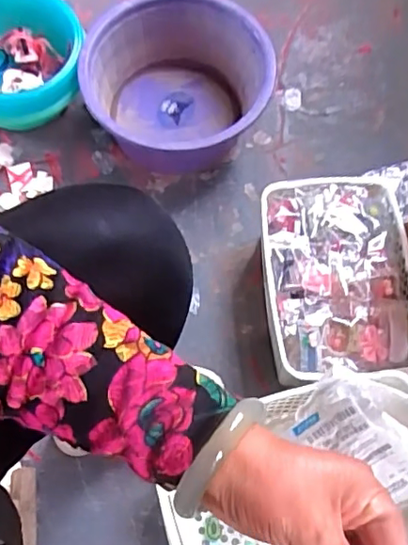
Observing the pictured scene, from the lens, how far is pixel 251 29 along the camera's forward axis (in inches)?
37.01

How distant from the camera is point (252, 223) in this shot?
950 mm

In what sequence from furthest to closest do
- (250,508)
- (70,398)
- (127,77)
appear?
(127,77) > (70,398) > (250,508)

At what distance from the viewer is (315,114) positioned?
1.053m

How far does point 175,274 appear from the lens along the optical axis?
427 millimetres

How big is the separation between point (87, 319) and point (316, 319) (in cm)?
50.9

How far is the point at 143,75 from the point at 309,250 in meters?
0.471

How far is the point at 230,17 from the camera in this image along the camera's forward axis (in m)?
0.979

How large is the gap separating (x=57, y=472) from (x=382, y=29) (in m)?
0.951

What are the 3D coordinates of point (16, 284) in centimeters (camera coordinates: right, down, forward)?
(-10.1, 0.8, 29.8)

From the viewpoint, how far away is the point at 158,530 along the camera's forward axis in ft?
2.315

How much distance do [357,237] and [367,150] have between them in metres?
0.257

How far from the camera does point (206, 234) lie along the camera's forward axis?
0.947 meters

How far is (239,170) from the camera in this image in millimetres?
989

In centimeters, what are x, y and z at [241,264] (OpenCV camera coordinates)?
(5.5, -0.4, 90.8)

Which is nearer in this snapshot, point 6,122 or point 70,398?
point 70,398

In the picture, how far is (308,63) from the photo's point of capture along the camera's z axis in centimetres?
109.6

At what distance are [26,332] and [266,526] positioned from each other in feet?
0.516

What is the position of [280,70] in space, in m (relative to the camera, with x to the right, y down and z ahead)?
(0.127, -0.332, 1.096)

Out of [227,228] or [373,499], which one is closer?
[373,499]

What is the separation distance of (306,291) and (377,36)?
57.8cm

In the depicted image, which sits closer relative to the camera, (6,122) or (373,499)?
(373,499)

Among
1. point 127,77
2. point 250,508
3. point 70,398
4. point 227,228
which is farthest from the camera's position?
point 127,77
